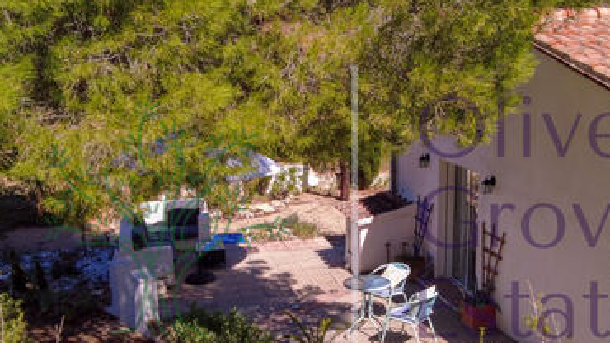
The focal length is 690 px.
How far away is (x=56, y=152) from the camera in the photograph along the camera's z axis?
489 centimetres

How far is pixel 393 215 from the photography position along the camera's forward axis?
11310 mm

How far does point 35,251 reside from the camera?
514 inches

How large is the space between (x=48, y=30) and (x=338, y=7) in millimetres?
2274

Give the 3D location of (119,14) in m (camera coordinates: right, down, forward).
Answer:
(-1.39, -1.17, 5.59)

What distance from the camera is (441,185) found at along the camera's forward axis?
1067 cm

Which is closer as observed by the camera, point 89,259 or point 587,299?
point 587,299

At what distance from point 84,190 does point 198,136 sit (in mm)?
903

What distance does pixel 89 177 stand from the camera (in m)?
4.87

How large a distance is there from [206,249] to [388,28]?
6.43 metres

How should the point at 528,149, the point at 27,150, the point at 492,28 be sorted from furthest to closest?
the point at 528,149, the point at 492,28, the point at 27,150

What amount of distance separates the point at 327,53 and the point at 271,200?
10.5m

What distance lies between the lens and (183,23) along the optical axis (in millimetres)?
5520

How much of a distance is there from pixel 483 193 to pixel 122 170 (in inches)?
211

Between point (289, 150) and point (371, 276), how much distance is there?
12.9 ft

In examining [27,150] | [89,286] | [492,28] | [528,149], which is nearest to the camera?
[27,150]

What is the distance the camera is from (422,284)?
10583 millimetres

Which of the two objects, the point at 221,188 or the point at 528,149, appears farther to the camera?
the point at 528,149

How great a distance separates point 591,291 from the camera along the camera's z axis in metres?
6.86

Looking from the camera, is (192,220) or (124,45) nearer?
(124,45)

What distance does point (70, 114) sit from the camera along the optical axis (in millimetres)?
5261

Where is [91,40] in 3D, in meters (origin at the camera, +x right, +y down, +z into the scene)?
(-1.56, -0.95, 5.46)

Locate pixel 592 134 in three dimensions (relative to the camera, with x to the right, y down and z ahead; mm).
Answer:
(2903, -375, 6822)
